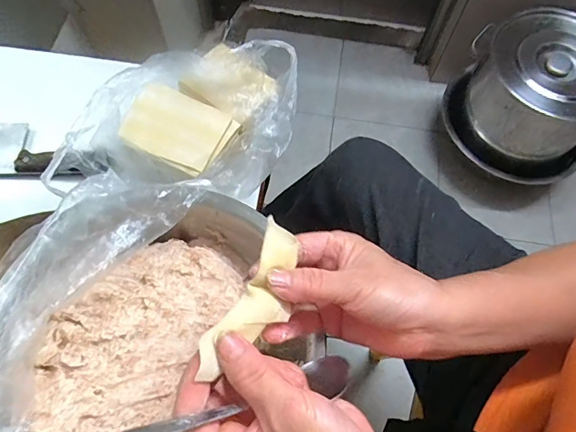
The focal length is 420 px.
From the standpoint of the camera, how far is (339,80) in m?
1.286

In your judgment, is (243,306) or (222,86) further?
(222,86)

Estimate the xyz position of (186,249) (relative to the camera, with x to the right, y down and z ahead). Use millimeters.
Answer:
(-96, 32, 407)

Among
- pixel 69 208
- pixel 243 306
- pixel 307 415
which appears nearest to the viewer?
pixel 307 415

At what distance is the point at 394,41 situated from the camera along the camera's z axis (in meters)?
1.373

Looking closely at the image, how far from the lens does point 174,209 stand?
1.174ft

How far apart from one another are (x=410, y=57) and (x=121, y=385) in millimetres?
1330

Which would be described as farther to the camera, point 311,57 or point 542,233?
point 311,57

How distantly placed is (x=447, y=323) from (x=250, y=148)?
28.2 cm

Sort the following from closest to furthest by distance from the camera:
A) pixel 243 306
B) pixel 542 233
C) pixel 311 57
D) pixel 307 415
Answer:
pixel 307 415
pixel 243 306
pixel 542 233
pixel 311 57

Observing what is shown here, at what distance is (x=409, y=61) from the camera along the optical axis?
1.357 metres

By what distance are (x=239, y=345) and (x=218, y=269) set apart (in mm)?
163

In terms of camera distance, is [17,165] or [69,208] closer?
[69,208]

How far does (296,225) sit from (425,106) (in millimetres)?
819

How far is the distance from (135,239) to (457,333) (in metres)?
0.243

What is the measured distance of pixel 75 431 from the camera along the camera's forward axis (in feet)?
1.059

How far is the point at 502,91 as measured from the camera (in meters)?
0.905

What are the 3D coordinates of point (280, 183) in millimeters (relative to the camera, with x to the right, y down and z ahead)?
(-17, -80, 1042)

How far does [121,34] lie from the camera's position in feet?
3.360

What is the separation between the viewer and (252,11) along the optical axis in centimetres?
135.6

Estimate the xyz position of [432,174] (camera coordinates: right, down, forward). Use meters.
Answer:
(0.403, -0.117, 1.151)

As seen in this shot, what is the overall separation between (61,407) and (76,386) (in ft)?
0.055

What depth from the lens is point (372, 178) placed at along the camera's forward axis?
1.700 ft
